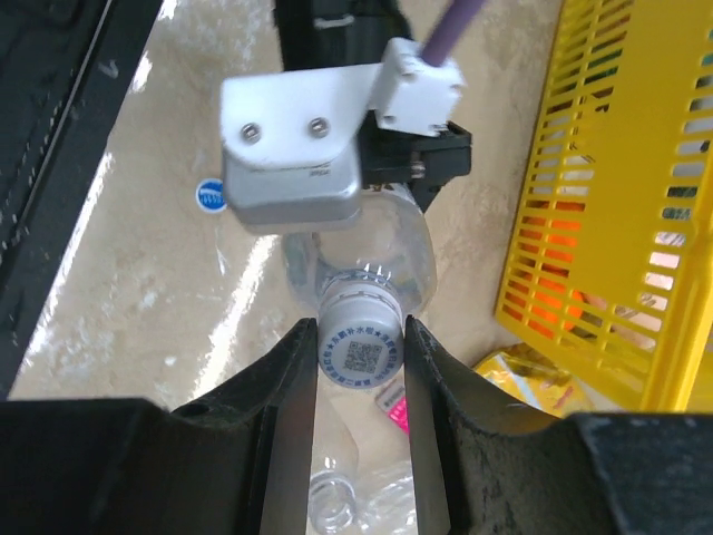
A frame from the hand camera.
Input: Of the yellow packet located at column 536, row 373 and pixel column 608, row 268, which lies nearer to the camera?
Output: Pixel column 608, row 268.
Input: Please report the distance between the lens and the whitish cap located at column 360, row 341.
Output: About 14.1 centimeters.
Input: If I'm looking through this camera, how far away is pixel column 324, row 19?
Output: About 17.6 centimeters.
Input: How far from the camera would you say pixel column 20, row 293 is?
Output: About 35.0 centimeters.
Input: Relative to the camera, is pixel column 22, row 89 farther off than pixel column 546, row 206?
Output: No.
